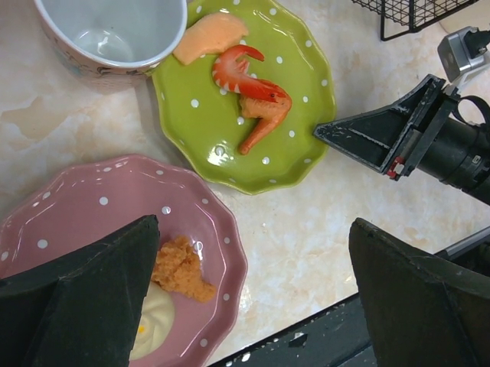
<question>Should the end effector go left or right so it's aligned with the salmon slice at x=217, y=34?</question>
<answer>I'm going with left.</answer>
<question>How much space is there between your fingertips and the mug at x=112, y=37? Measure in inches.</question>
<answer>Roughly 8.6 in.</answer>
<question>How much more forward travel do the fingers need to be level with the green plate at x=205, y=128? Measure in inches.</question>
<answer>Estimated 6.1 in.</answer>
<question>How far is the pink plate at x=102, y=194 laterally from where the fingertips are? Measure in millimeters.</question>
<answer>My estimate is 117 mm to the left.</answer>
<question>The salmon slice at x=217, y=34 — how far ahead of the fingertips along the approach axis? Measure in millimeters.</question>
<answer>216 mm.</answer>
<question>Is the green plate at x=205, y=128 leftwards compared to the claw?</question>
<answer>yes</answer>
